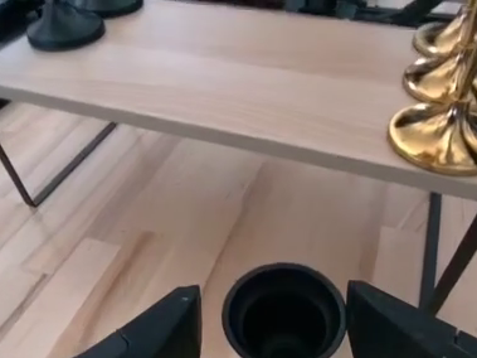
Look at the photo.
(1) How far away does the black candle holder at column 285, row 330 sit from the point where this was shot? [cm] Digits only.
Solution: 11.7
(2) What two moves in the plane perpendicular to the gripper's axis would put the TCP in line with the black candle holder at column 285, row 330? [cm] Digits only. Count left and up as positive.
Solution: (-0.3, -1.2)
